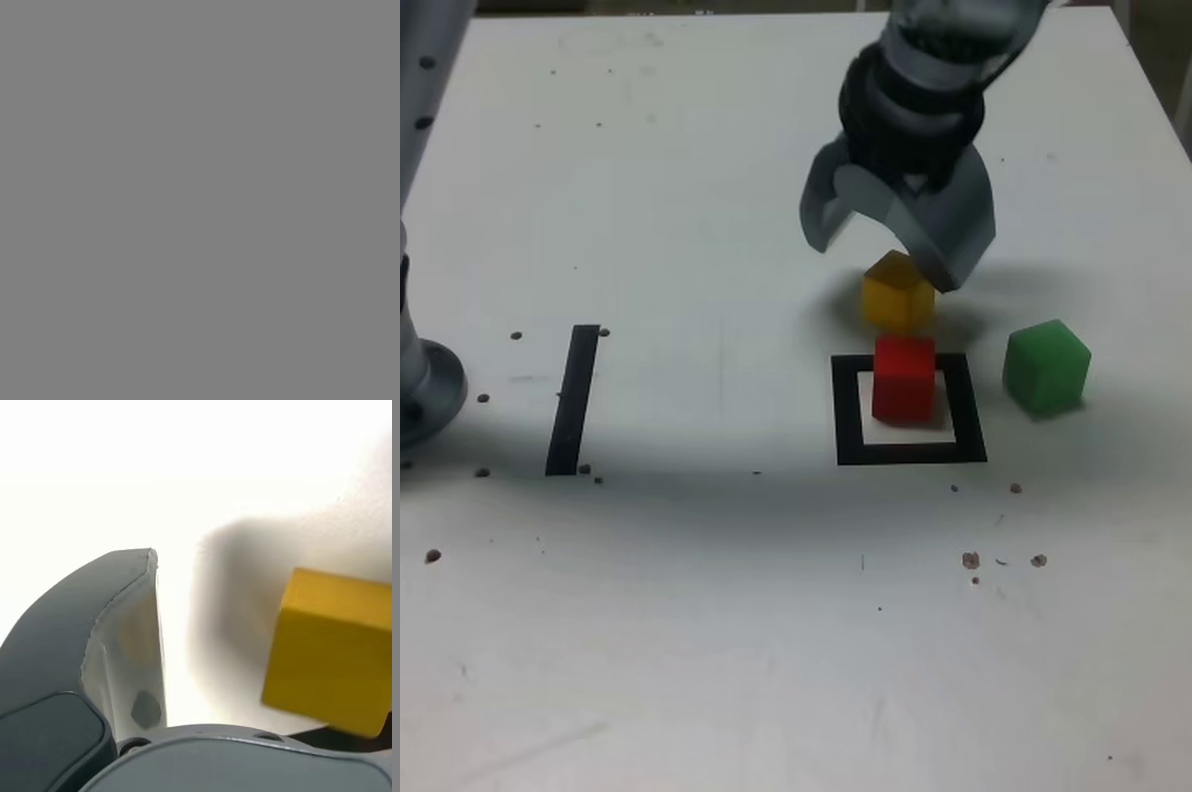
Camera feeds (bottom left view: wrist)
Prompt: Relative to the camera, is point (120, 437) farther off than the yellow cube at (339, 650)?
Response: yes

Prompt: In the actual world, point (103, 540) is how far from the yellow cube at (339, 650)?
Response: around 113 millimeters

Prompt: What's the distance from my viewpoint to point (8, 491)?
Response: around 206 millimeters

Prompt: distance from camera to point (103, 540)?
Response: around 200 millimeters

